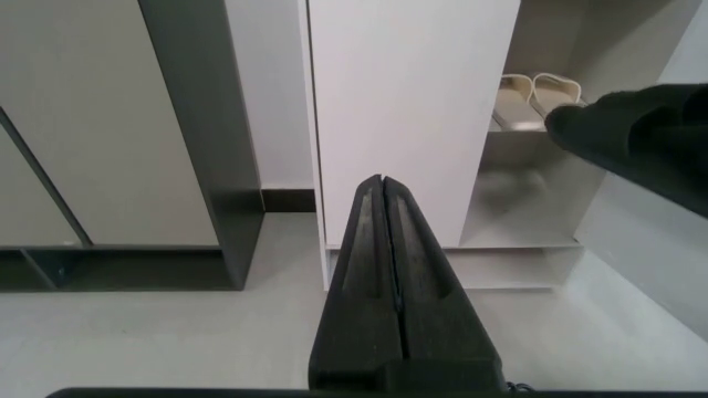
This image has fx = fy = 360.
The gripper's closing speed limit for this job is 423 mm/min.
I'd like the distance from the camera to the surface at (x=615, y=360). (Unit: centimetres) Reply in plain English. Around 60.4 cm.
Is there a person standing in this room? No, there is no person in view.
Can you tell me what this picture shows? A dark gripper is held out in front of a room with a pale floor, a grey cabinet on the left, and a white cabinet with an open shelf holding a pair of slippers on the right.
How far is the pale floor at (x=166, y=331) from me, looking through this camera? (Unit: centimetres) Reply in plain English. The pale floor at (x=166, y=331) sits about 64.8 cm away.
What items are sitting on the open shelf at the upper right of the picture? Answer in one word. Slippers
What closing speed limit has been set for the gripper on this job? The gripper's closing speed limit is 423 mm/min.
